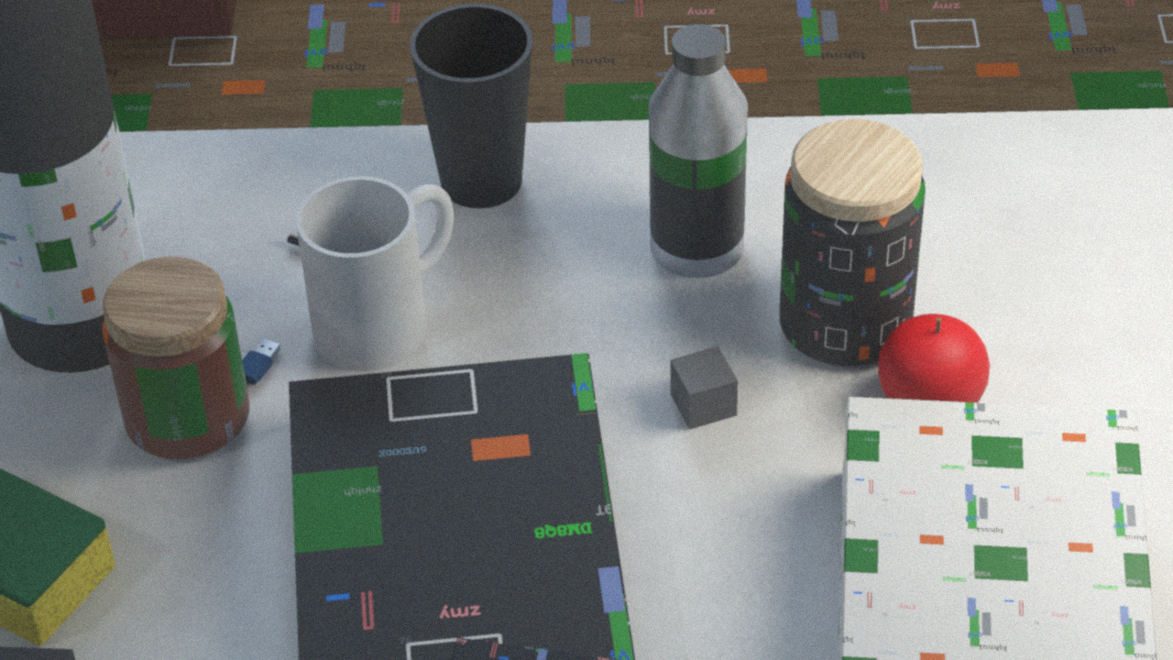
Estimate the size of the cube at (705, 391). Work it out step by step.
True size ~ 4.0 cm
Edges: (694, 353), (714, 422)
Size in pixels = sqrt((714 - 694)**2 + (422 - 353)**2) = 72 px
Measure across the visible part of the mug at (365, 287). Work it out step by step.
True size ~ 11.1 cm
Edges: (355, 369), (379, 179)
Size in pixels = sqrt((379 - 355)**2 + (369 - 179)**2) = 192 px
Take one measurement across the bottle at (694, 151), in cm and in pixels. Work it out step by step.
True size ~ 5.6 cm
Edges: (649, 151), (746, 151)
Size in pixels = 746 - 649 = 97 px
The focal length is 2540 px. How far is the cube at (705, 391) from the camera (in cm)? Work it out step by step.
Depth = focal length * true size / size in pixels = 2540 * 4.0 / 72 = 141.1 cm
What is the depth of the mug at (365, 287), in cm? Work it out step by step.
Depth = focal length * true size / size in pixels = 2540 * 11.1 / 192 = 146.8 cm
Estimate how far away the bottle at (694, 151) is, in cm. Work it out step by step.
Depth = focal length * true size / size in pixels = 2540 * 5.6 / 97 = 146.6 cm
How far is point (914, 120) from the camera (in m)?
1.61
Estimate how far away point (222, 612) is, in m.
1.35
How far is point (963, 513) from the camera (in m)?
1.30
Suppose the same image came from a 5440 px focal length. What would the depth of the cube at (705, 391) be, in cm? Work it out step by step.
Depth = focal length * true size / size in pixels = 5440 * 4.0 / 72 = 302.2 cm
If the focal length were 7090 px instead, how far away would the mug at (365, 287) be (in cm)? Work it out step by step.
Depth = focal length * true size / size in pixels = 7090 * 11.1 / 192 = 409.9 cm
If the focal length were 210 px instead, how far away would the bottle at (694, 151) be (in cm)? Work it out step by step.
Depth = focal length * true size / size in pixels = 210 * 5.6 / 97 = 12.1 cm
